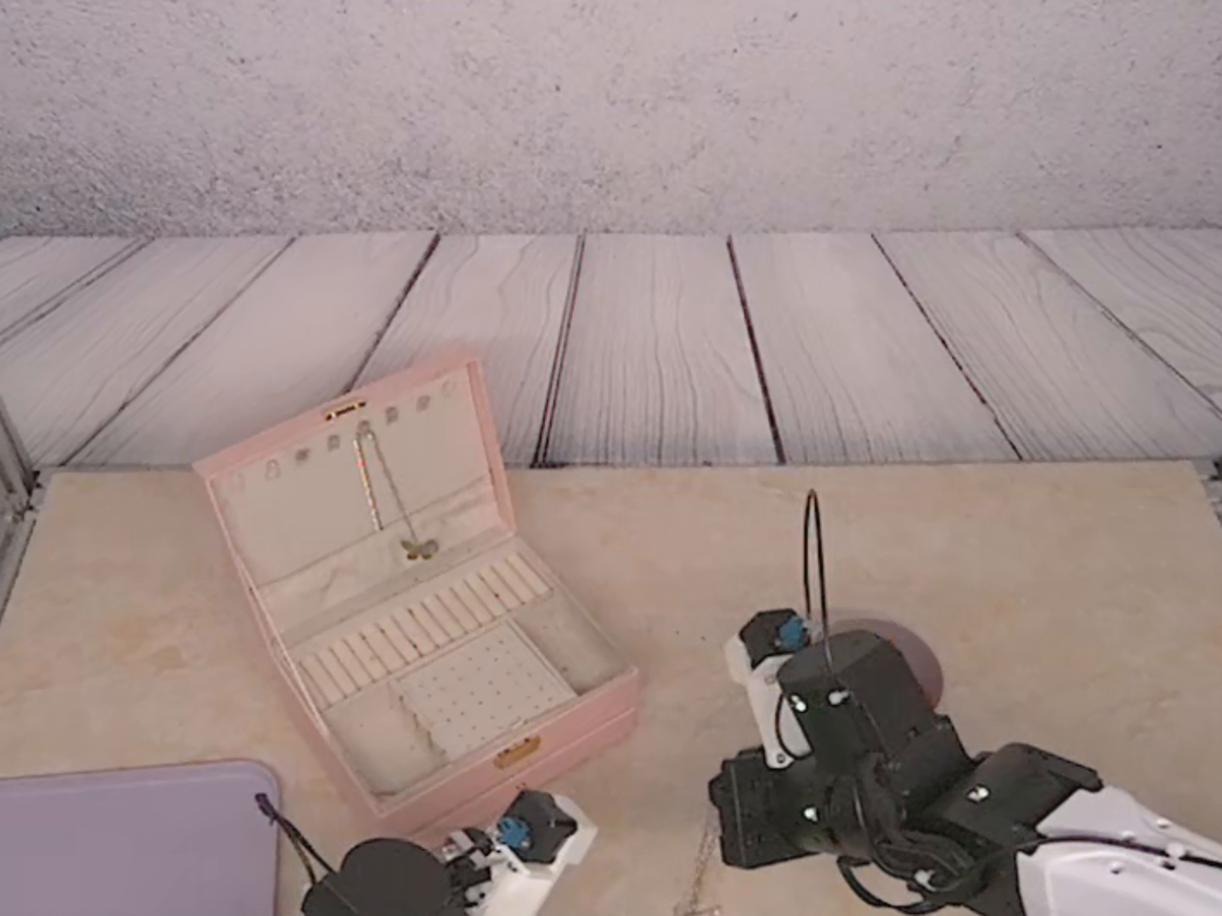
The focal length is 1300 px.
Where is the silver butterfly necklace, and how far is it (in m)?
(366, 437), 0.978 m
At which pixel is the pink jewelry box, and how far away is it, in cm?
(423, 652), 101.8 cm
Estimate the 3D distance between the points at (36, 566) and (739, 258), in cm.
68.4
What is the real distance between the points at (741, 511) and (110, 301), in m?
0.594
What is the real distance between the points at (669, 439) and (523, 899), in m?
0.623
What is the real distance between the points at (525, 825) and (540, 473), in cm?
61.0
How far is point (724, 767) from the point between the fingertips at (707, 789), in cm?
10.8
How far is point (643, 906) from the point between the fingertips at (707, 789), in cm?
13.8
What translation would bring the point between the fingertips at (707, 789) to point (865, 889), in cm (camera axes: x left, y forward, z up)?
-7.7, -12.0, -3.6
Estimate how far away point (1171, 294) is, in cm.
112.7
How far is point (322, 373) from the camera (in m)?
1.183
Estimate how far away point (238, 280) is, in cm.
111.9
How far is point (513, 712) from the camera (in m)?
0.970
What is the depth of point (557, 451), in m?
1.263
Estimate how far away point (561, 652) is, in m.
1.049
